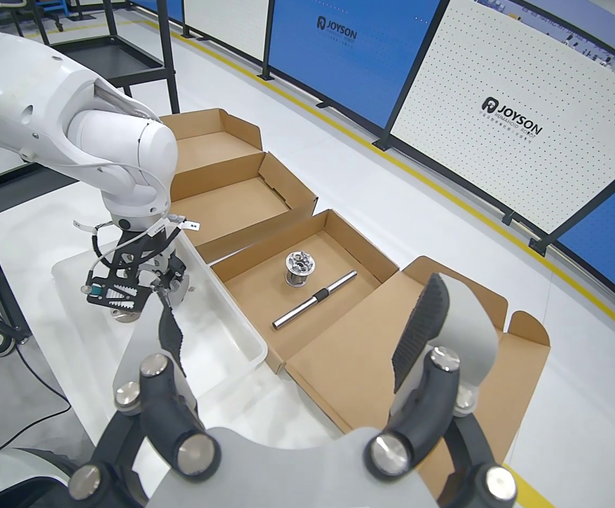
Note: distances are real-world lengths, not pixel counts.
the spot at (x=297, y=137) ↔ the spot at (x=504, y=159) distance: 135 cm.
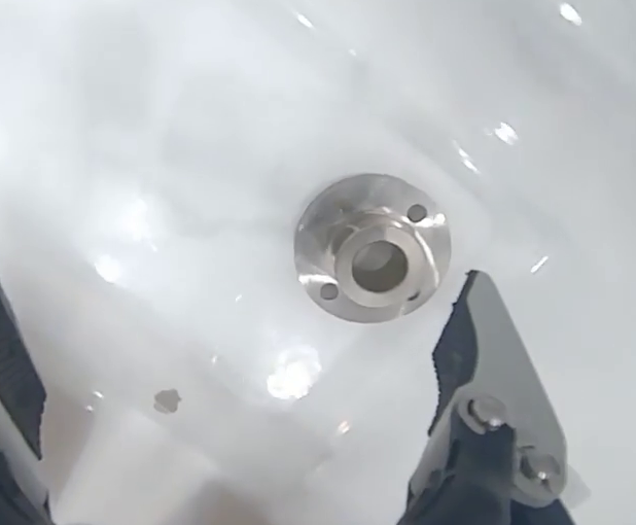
the spot at (x=450, y=384) ↔ the spot at (x=176, y=283) distance: 12 cm.
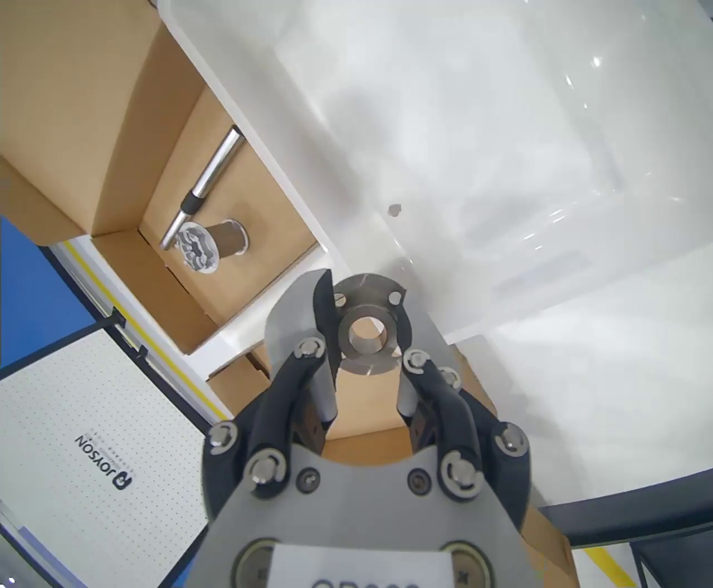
the spot at (x=107, y=388) ↔ the spot at (x=452, y=420) distance: 207 cm.
